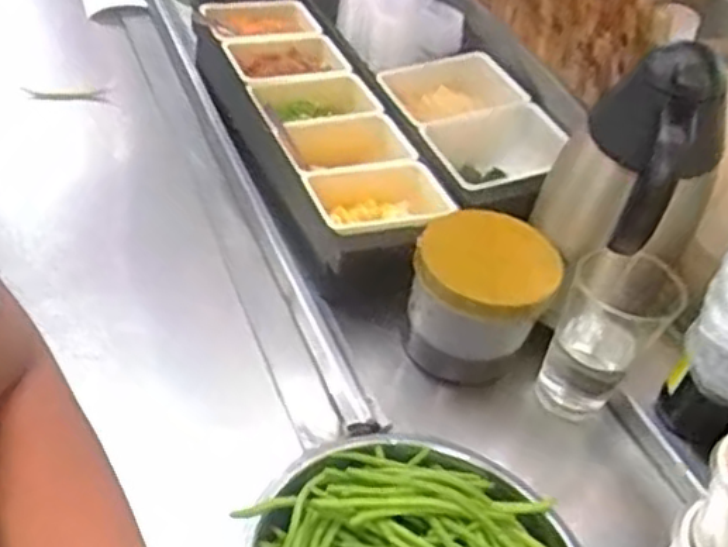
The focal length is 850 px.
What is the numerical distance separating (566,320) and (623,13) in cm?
28.6

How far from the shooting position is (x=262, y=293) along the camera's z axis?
859 millimetres

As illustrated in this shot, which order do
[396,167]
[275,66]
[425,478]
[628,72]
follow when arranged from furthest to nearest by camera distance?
1. [275,66]
2. [396,167]
3. [628,72]
4. [425,478]

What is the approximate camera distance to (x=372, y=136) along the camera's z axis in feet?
3.164

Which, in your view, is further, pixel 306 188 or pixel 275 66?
pixel 275 66

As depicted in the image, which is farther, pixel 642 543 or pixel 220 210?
pixel 220 210

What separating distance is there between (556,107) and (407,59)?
206 mm

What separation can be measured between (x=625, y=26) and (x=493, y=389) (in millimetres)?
356

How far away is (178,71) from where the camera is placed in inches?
43.35

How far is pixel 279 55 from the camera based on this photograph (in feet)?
3.489

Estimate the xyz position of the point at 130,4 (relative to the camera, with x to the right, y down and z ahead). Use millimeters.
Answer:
(-333, -377, 1207)

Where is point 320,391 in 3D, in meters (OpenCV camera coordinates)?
(-0.042, 0.109, 0.780)

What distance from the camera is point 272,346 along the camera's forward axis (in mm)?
810

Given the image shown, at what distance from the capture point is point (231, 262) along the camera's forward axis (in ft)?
2.952

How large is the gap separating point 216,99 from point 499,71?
1.084 ft

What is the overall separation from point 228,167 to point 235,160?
0.012 meters

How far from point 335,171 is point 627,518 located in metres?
0.454

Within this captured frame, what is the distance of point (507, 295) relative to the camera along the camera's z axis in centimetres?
74.4

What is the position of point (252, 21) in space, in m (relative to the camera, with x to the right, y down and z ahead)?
(-0.143, -0.310, 1.088)

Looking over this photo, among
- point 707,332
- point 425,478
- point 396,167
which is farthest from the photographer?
point 396,167

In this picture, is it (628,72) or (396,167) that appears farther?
(396,167)

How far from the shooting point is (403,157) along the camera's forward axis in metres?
0.930

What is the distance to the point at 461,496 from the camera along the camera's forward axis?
60.2 cm
